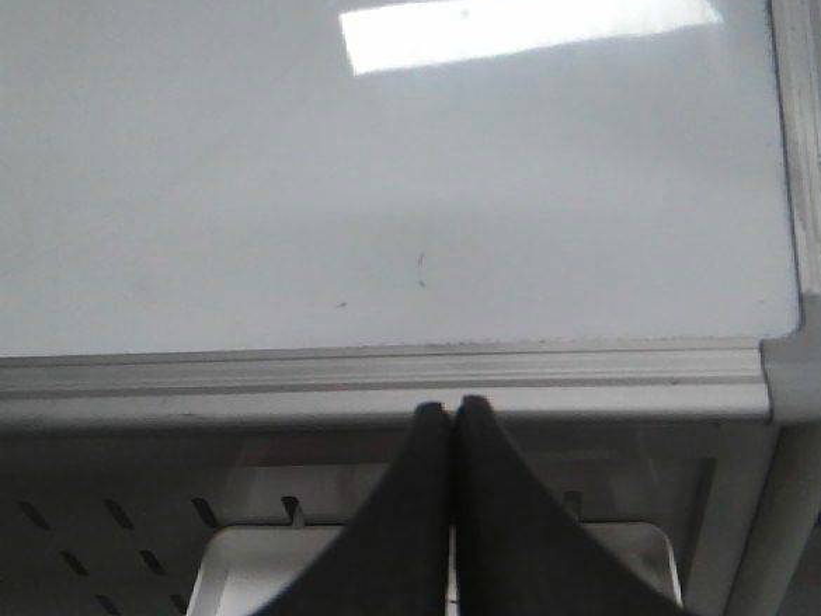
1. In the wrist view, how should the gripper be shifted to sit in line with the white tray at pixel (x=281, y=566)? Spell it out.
eight centimetres to the left and seventeen centimetres down
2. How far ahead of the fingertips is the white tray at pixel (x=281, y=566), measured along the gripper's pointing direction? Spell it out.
fifteen centimetres
